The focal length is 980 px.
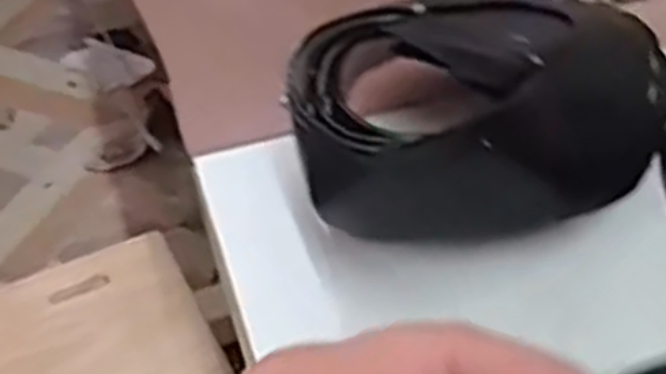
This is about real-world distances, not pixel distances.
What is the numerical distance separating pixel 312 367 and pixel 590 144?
30.1cm

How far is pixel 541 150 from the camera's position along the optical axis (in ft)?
1.455

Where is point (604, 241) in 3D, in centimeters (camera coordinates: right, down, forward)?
(13.2, 2.7, 47.7)

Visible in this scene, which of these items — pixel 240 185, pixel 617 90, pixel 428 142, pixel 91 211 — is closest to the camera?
pixel 428 142

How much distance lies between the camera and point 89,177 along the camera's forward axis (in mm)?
1626

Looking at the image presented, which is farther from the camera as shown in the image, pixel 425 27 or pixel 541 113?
pixel 425 27

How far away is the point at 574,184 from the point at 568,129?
3.0cm

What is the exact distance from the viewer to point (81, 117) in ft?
5.665

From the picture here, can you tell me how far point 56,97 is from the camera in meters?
1.783

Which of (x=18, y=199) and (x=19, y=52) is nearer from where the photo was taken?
(x=18, y=199)

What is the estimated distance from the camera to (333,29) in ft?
1.535

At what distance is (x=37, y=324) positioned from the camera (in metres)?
0.813

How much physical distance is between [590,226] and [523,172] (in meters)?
0.057

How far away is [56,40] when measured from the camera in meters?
1.856

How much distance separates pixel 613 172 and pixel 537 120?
73 millimetres

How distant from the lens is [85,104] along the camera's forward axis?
176.2 centimetres

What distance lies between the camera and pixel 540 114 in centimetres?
43.4

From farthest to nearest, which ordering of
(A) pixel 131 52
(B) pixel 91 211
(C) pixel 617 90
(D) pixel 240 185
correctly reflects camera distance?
(A) pixel 131 52 → (B) pixel 91 211 → (D) pixel 240 185 → (C) pixel 617 90

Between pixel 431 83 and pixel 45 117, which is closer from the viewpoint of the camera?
pixel 431 83

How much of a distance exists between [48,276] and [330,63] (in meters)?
0.451

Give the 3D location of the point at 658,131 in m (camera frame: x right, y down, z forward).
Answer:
(0.167, -0.029, 0.507)

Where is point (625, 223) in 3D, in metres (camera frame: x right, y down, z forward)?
(0.144, 0.018, 0.482)
